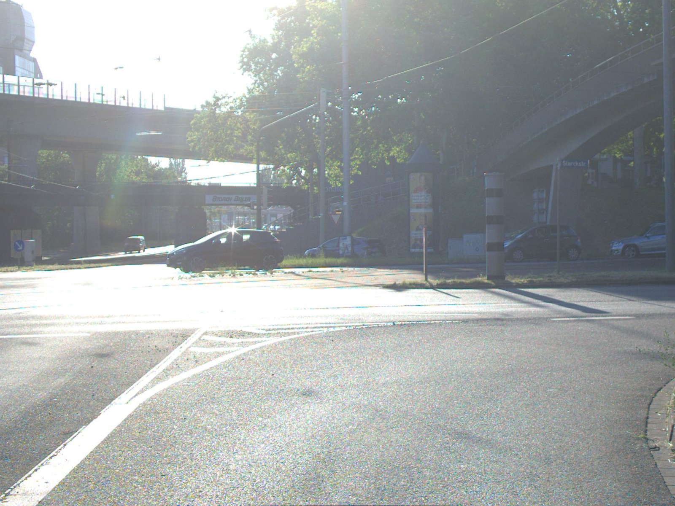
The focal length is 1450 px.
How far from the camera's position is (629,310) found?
24523mm

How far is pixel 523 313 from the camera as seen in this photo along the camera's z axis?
23677mm

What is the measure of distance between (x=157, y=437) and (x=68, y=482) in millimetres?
1852

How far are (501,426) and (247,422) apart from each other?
1.93 m

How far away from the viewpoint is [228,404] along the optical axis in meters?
12.1

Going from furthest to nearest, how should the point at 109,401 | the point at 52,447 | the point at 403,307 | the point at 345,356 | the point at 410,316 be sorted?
the point at 403,307 → the point at 410,316 → the point at 345,356 → the point at 109,401 → the point at 52,447

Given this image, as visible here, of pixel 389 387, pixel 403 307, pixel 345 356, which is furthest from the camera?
pixel 403 307

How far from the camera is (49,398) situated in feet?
41.5

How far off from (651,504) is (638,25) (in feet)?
214

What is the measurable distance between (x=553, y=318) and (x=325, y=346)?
6093mm

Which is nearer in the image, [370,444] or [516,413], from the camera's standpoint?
[370,444]

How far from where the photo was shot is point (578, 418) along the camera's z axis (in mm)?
11444

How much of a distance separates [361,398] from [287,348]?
16.0ft

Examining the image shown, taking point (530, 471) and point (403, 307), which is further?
point (403, 307)

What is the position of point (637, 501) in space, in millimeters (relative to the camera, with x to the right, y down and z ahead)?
(1683, 1391, 8110)

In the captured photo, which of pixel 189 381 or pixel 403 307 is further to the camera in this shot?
pixel 403 307

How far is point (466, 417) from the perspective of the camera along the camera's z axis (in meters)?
11.5

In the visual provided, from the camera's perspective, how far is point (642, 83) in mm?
53328

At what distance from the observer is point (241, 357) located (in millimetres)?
16220

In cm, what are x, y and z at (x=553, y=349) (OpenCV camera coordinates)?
(262, 117, 1757)

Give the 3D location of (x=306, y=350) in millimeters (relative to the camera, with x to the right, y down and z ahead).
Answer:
(-372, 1153, 17198)

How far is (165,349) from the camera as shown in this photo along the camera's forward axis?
56.9 feet

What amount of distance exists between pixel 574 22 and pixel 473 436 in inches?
2540
